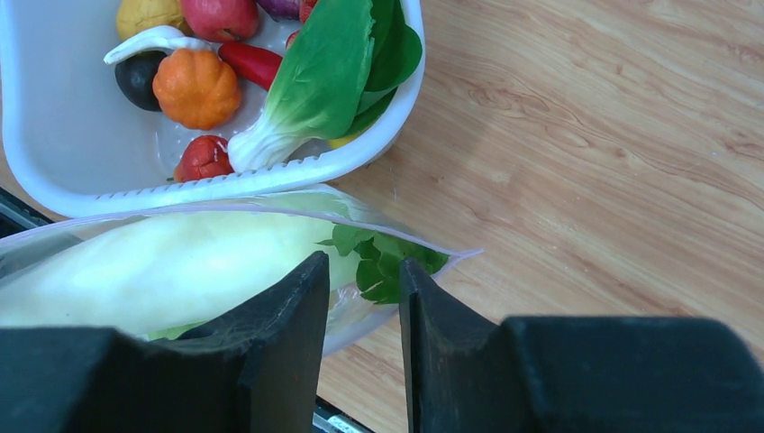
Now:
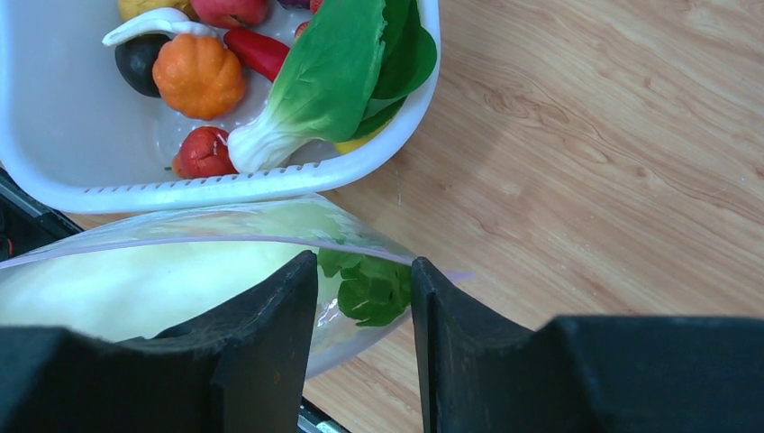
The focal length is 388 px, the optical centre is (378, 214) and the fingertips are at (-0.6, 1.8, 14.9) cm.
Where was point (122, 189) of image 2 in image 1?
[132, 193]
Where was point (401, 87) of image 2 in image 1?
[391, 80]
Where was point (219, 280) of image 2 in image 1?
[237, 262]
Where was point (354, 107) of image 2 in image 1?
[348, 102]
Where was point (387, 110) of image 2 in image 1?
[379, 104]
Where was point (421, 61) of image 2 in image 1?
[408, 55]
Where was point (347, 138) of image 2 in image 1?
[342, 134]
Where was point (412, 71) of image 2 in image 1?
[400, 65]
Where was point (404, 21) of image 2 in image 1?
[391, 20]
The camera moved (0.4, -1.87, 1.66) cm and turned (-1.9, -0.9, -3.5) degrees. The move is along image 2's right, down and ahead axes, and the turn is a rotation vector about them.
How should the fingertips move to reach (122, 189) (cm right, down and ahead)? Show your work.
In image 1: (132, 193)
Lens distortion: small, but the parallax is too slight for a reliable depth
Depth by eye ≈ 27.3 cm
Right of the camera ≈ -18.2 cm
Down from the camera ≈ -1.7 cm
From the fingertips = (right, down, depth) - fingertips = (-18.2, -1.7, 27.3) - (-0.6, 1.8, 14.9) = (-17.6, -3.5, 12.4) cm
Between the fingers? no
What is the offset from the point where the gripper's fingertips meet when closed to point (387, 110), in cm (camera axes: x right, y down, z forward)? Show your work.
In image 1: (379, 104)
Lens distortion: small
Corrected for the turn = (379, 104) rotated by (1.9, 0.9, 3.5) degrees = (392, 90)
Disparity in y = 90 - 110 = -20 px
Pixels from centre = 90 - 214 = -124 px
Depth = (focal length · move down - pixels from centre · move ahead) / disparity = (388 · (-1.87) - (-124) · 1.66) / (-20) = (-725.56 - (-205.84)) / (-20) = -519.72 / (-20) = 26.0 cm
Right of the camera = (x - centre x) · depth / focal length = (387 - 378) · 26.0 / 388 = 0.6 cm
Down from the camera = (y - centre y) · depth / focal length = (110 - 214) · 26.0 / 388 = -7.0 cm
From the fingertips = (right, down, depth) - fingertips = (0.6, -7.0, 26.0) - (-0.6, 1.8, 14.9) = (1.2, -8.8, 11.1) cm
Between the fingers? no
